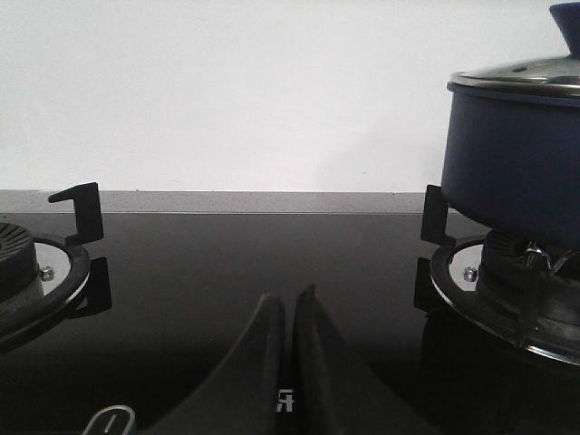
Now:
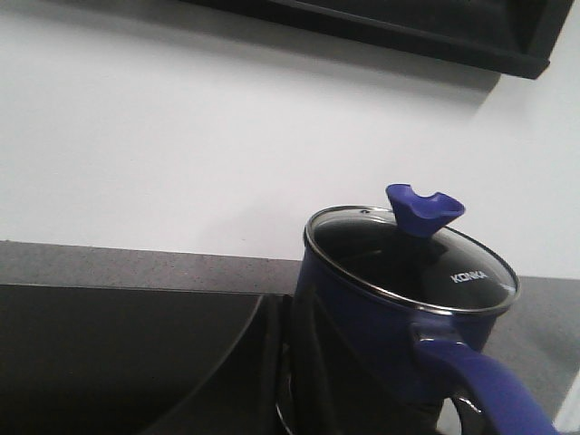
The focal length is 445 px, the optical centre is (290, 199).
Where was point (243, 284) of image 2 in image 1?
[371, 210]
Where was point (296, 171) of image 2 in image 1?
[416, 87]
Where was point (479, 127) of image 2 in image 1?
out of view
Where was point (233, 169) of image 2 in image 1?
[346, 93]
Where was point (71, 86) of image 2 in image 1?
[181, 22]
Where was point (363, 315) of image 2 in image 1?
[553, 131]
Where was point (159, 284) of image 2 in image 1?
[284, 212]
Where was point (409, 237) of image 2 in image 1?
out of view
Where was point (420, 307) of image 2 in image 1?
out of view
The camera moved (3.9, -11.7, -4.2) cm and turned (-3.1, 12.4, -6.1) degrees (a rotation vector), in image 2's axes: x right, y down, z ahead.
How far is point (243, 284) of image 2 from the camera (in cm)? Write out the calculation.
Same point in image 1: (371, 210)
Lens distortion: small
With the camera's turn undone = (371, 210) rotated by (3.1, -12.4, 6.1) degrees = (274, 189)
Shift in y = 189 - 284 = -95 px
Pixels from centre = 189 - 199 = -10 px
Depth = (focal length · move down - pixels from centre · move ahead) / shift = (445 · (-11.7) - (-10) · (-4.2)) / (-95) = (-5206.5 - 42) / (-95) = -5248.5 / (-95) = 55.2 cm
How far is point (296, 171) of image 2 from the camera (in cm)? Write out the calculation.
Same point in image 1: (416, 87)
Lens distortion: small
With the camera's turn undone = (416, 87) rotated by (3.1, -12.4, 6.1) degrees = (330, 75)
Shift in y = 75 - 171 = -96 px
Pixels from centre = 75 - 199 = -124 px
Depth = (focal length · move down - pixels from centre · move ahead) / shift = (445 · (-11.7) - (-124) · (-4.2)) / (-96) = (-5206.5 - 520.8) / (-96) = -5727.3 / (-96) = 59.7 cm
